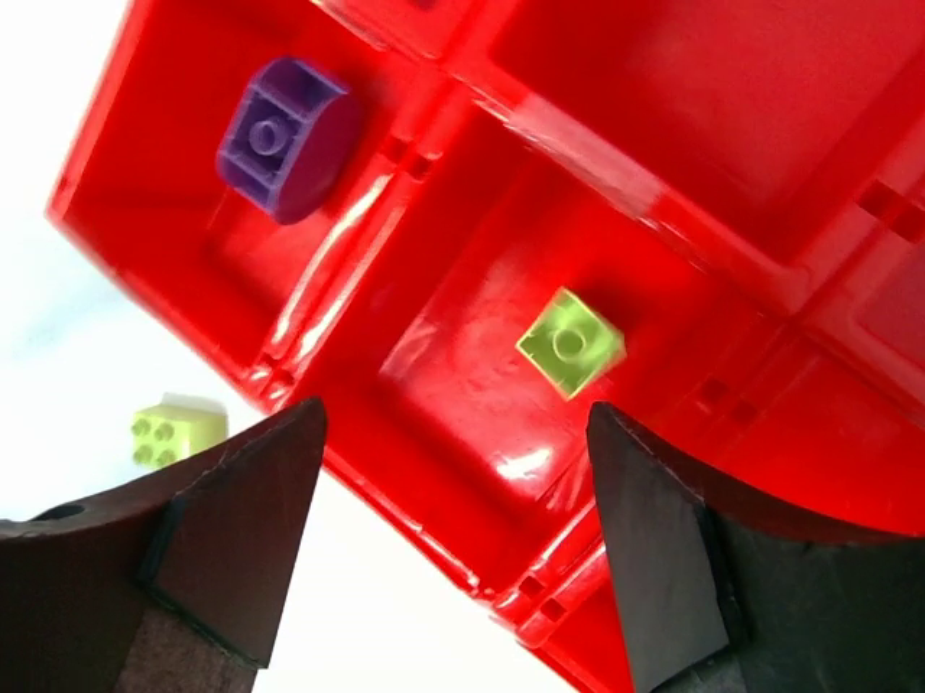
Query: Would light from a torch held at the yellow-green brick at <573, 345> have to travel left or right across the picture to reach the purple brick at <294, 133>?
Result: left
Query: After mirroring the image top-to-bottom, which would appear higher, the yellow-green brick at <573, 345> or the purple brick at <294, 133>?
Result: the yellow-green brick
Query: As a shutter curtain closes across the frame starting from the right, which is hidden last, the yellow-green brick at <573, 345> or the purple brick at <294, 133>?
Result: the purple brick
